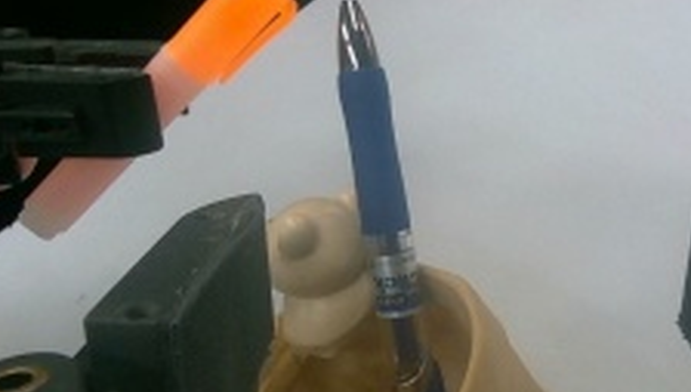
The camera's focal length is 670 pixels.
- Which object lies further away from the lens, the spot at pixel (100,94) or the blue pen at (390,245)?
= spot at pixel (100,94)
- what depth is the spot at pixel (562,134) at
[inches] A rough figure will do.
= 12
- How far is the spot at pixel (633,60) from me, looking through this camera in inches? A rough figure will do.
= 13
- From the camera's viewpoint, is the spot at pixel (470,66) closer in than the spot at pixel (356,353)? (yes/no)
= No.
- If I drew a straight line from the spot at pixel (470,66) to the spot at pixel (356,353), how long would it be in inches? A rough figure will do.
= 10
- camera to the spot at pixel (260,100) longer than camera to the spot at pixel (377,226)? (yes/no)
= Yes.
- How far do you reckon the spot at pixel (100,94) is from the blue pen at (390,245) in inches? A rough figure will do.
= 4
